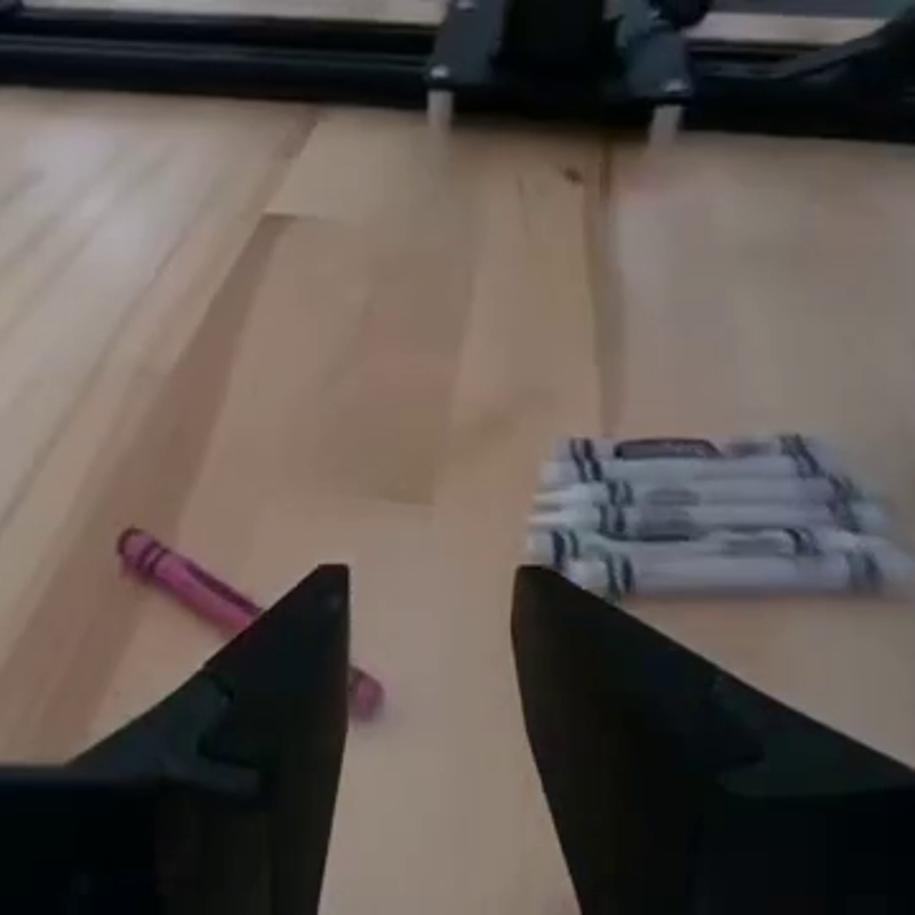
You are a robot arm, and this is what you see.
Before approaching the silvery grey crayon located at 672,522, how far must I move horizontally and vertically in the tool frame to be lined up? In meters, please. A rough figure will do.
right by 0.07 meters, down by 0.03 meters

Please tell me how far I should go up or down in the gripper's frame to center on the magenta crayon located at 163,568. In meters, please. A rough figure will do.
down by 0.04 meters

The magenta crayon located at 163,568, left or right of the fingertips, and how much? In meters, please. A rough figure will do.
left by 0.06 meters

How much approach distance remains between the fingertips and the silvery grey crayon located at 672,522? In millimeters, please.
99 millimeters

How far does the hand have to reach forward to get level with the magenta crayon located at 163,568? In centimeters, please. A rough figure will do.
9 centimeters

